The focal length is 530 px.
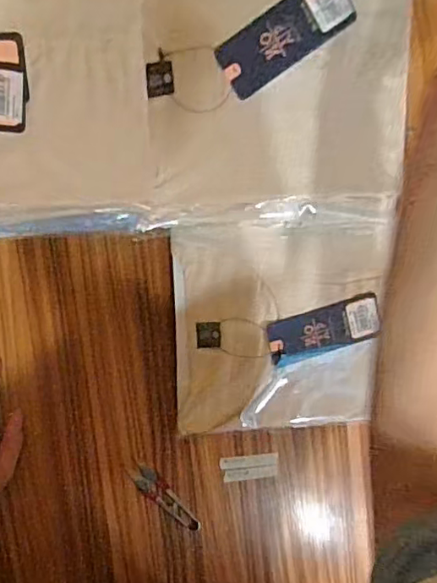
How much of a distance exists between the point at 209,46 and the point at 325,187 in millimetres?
150

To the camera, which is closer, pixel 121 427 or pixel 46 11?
pixel 46 11

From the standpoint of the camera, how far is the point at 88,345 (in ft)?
1.74

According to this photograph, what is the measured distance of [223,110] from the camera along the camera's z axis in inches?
20.33

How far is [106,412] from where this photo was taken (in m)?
0.52

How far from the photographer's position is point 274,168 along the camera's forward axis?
20.63 inches

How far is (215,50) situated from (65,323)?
0.26m

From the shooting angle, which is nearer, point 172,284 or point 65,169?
point 65,169

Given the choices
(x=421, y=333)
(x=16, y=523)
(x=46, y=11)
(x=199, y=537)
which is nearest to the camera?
(x=421, y=333)

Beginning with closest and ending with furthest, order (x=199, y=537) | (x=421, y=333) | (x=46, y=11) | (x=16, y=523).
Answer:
(x=421, y=333) < (x=46, y=11) < (x=16, y=523) < (x=199, y=537)

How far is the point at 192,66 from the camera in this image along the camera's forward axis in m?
0.51

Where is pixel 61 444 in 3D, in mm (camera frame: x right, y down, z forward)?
(-159, 154, 503)

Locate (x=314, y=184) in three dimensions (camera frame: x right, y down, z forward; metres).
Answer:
(0.077, -0.082, 0.530)

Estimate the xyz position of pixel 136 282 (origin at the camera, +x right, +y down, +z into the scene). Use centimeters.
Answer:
(-8.6, -0.5, 55.4)

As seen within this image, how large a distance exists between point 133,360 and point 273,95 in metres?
0.26

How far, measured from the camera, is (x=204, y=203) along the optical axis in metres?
0.51

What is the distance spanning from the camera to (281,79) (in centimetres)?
52.5

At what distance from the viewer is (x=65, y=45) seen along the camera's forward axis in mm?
430

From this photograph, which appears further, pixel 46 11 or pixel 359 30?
pixel 359 30

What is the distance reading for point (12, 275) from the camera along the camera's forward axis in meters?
0.52

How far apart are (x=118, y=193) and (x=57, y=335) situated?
0.505ft

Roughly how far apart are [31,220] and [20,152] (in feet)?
0.16

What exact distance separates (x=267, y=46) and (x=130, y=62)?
125mm
